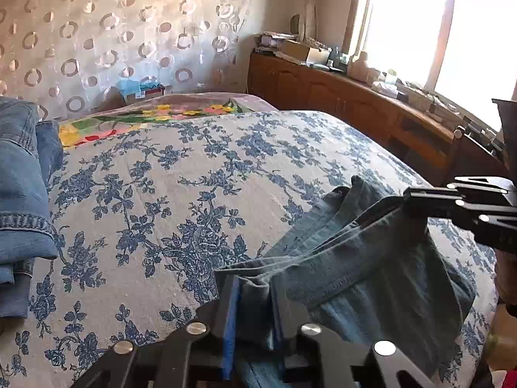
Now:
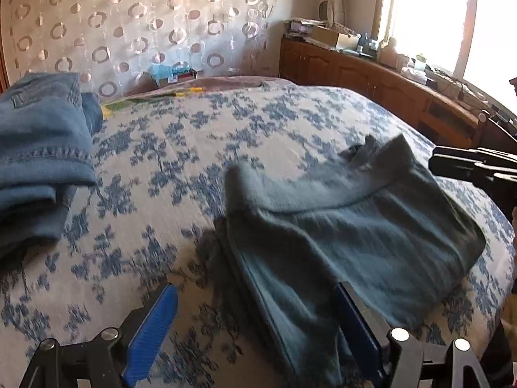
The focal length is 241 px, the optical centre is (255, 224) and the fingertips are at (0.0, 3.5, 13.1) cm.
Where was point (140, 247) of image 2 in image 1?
[116, 332]
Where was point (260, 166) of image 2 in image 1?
[240, 222]
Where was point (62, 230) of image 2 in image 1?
[27, 303]
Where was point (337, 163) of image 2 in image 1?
[323, 212]
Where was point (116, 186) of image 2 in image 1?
[80, 248]
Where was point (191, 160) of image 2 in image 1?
[162, 215]
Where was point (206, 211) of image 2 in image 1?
[185, 286]
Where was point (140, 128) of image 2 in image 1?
[103, 167]
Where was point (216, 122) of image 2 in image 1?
[187, 161]
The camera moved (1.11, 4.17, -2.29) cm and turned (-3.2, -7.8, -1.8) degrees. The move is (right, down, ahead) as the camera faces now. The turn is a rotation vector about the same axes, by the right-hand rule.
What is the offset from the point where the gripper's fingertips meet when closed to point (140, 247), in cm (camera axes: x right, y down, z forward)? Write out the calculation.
In image 1: (116, 332)
Lens distortion: too large to triangulate
Depth by eye: about 16.0 cm
Right of the camera: about -8.3 cm
Down from the camera: about 1.6 cm
Offset = (right, down, depth) - fingertips = (-8.3, 1.6, 16.0) - (0.0, 3.5, 13.1) = (-8.3, -1.9, 2.9) cm
Between the fingers? no
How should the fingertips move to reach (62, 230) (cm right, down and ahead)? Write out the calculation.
In image 1: (27, 303)
Lens distortion: too large to triangulate
Depth by eye: about 15.3 cm
Right of the camera: about -16.0 cm
Down from the camera: about 0.5 cm
Offset = (right, down, depth) - fingertips = (-16.0, 0.5, 15.3) - (0.0, 3.5, 13.1) = (-16.0, -3.0, 2.2) cm
Between the fingers? no
